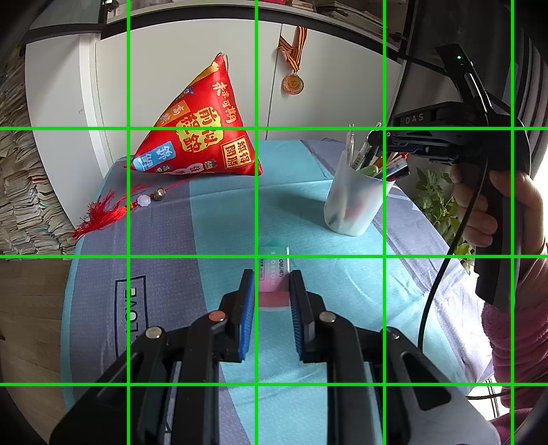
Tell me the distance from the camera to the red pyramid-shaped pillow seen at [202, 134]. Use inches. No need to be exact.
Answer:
around 10 in
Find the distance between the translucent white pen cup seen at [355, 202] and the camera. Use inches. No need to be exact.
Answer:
around 9 in
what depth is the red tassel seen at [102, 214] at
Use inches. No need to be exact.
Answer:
around 9 in
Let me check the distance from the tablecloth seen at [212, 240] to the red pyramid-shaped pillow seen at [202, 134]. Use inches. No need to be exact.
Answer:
around 6 in
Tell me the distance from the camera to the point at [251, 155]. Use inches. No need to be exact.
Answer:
around 12 in
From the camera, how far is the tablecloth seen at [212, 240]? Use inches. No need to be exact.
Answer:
around 9 in
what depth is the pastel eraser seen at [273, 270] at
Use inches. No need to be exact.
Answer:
around 5 in
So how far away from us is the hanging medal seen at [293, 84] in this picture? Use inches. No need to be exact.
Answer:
around 21 in
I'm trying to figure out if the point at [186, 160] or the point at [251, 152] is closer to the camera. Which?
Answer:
the point at [186, 160]
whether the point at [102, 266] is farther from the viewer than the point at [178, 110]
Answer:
no
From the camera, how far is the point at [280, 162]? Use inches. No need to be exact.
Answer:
around 15 in
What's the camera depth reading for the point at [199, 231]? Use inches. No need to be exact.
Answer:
around 10 in
